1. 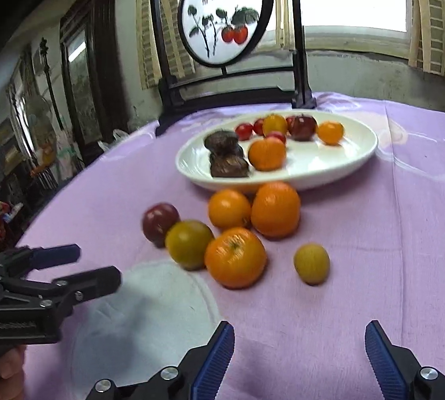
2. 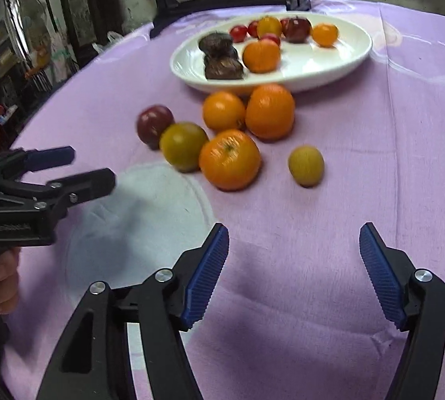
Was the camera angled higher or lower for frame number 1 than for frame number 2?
higher
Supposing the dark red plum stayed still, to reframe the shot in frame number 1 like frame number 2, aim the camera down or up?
down
